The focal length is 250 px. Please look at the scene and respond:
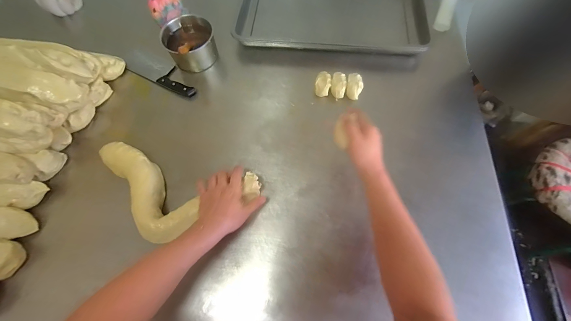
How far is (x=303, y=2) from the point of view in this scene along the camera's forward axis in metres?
1.053

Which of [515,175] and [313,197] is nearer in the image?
[313,197]

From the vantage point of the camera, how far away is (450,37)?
80.8 cm

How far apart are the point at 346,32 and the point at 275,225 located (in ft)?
3.117

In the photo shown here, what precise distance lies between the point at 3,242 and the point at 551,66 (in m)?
1.853

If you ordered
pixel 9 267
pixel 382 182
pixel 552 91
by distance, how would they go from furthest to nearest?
pixel 552 91 → pixel 9 267 → pixel 382 182

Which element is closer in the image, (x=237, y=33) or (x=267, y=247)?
(x=267, y=247)

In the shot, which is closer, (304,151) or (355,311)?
(355,311)

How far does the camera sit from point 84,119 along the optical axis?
0.719 meters

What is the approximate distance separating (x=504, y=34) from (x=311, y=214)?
1191 millimetres

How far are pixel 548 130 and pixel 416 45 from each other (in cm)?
89.1

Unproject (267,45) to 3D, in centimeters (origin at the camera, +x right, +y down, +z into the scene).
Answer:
(-5.6, -36.6, 80.0)

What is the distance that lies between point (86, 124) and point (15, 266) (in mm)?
385

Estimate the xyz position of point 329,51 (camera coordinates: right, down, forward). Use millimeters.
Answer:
(147, -359, 829)

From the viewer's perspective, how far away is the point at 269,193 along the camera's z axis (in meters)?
0.617

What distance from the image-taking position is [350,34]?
3.692 feet

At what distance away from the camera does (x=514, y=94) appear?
117.0 cm

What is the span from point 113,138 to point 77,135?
88mm

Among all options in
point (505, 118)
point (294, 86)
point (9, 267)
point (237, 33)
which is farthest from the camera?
point (505, 118)

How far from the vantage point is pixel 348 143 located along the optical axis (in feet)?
1.688

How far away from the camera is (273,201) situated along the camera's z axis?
23.90 inches

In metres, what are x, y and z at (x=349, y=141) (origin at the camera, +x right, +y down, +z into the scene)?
(0.129, -0.038, 0.511)

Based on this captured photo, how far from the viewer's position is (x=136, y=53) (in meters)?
0.858
